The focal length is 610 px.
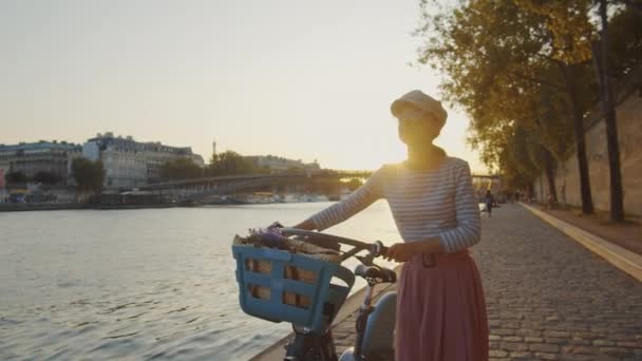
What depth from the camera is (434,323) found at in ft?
8.02

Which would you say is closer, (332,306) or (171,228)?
(332,306)

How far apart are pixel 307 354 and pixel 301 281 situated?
391 millimetres

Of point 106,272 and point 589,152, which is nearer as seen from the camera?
point 106,272

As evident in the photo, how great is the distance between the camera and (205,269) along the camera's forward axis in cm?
1652

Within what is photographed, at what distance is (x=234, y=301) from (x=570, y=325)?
6.39m

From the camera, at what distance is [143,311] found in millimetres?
10305

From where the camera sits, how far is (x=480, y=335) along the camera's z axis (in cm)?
248

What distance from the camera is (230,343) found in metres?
7.54

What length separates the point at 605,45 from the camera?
60.8 ft

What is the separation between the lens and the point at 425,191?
2512 millimetres

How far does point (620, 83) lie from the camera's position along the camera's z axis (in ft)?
77.0

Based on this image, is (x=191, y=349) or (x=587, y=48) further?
(x=587, y=48)

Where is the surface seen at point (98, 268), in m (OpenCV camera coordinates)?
(-6.63, 2.63, 18.14)

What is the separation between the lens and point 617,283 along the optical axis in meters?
8.79

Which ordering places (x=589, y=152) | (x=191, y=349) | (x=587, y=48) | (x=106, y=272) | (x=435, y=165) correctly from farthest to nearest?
(x=589, y=152), (x=106, y=272), (x=587, y=48), (x=191, y=349), (x=435, y=165)

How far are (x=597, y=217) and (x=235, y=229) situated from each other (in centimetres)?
2334

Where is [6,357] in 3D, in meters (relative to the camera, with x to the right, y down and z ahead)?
(-3.98, 2.24, 7.70)

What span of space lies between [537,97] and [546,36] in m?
4.04

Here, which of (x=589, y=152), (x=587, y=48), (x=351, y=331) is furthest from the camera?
(x=589, y=152)

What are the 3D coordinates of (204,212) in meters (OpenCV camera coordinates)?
(-14.32, 3.95, 74.62)

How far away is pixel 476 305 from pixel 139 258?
19.9 meters

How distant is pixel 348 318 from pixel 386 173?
4.12 metres
